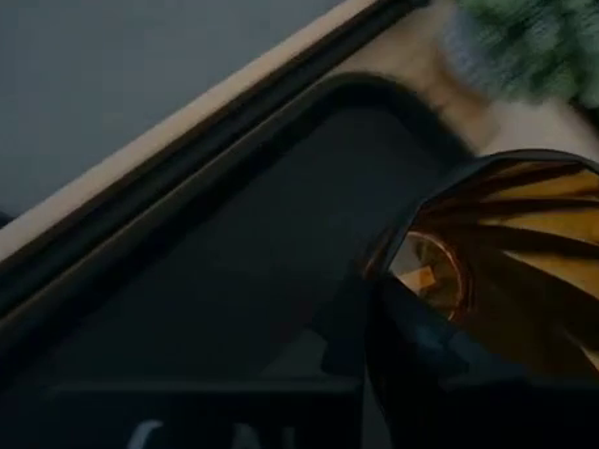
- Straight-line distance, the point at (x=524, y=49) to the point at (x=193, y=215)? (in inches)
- About 10.3 in, straight-line.
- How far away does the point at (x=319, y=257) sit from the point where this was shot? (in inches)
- Roughly 11.2 in from the viewpoint.
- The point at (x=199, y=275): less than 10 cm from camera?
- No.
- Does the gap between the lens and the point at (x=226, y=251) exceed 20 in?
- No.
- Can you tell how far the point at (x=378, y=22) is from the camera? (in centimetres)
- About 33.9 cm.
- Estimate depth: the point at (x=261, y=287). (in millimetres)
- That's 272 mm.
